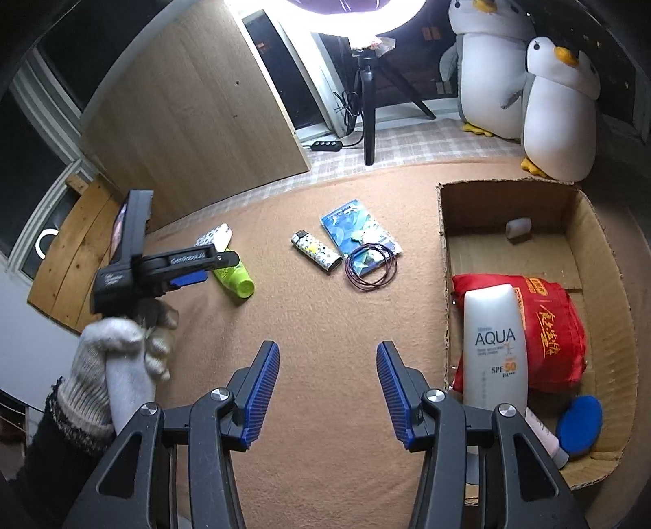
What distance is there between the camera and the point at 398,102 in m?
0.41

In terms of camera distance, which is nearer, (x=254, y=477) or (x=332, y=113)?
(x=254, y=477)

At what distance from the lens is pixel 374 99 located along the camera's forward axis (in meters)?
0.31

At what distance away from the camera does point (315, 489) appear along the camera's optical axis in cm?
17.5

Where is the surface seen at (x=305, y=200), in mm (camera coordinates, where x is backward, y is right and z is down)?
(-378, -33, -127)

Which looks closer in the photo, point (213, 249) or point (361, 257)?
point (213, 249)

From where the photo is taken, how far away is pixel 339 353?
23.9cm

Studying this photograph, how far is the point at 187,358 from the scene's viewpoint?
31.5 centimetres

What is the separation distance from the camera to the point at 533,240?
20.0cm

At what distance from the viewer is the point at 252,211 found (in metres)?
0.43

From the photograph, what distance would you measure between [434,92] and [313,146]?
0.28m

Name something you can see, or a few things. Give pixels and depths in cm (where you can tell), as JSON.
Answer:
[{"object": "blue round lid", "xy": [580, 423]}, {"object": "white AQUA sunscreen tube", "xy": [494, 346], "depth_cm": 12.9}, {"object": "blue packet", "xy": [358, 232], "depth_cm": 29.6}, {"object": "wooden board", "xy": [195, 122], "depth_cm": 36.3}, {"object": "cardboard box", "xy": [602, 285]}, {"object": "red pouch", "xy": [558, 326]}]

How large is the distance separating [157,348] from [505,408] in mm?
257

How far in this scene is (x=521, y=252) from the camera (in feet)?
0.66

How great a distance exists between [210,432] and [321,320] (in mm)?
210

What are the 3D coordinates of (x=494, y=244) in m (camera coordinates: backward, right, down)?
(-0.219, 0.176, -0.039)

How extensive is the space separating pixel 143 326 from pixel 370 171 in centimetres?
36.5

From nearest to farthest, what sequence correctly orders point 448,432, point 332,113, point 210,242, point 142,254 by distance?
1. point 448,432
2. point 142,254
3. point 210,242
4. point 332,113
